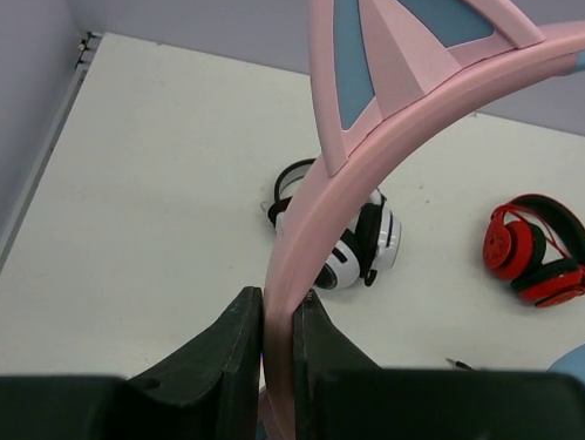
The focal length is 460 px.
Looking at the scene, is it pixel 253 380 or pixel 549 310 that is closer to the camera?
pixel 253 380

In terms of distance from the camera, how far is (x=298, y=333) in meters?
0.101

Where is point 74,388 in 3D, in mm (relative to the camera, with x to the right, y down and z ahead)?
(-16, 13, 33)

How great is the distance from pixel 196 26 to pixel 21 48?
253 mm

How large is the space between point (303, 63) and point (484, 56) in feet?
2.333

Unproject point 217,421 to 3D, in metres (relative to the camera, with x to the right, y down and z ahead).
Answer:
(-0.011, 0.029, 0.065)

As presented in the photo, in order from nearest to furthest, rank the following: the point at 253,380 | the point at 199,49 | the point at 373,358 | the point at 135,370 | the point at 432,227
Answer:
the point at 253,380
the point at 135,370
the point at 373,358
the point at 432,227
the point at 199,49

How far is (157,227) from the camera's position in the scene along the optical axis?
629mm

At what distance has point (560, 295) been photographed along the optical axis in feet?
1.977

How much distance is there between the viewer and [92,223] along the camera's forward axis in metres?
0.616

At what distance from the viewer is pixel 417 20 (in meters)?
0.108

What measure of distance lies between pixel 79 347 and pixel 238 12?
52.7cm

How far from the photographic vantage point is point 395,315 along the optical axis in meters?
0.624

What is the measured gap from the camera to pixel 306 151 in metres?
0.725

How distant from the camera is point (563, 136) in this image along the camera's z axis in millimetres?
831

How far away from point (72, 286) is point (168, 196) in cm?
17.4

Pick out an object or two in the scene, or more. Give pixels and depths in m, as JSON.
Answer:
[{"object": "pink headband", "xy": [387, 148], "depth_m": 0.111}]

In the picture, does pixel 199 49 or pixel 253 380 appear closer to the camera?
pixel 253 380
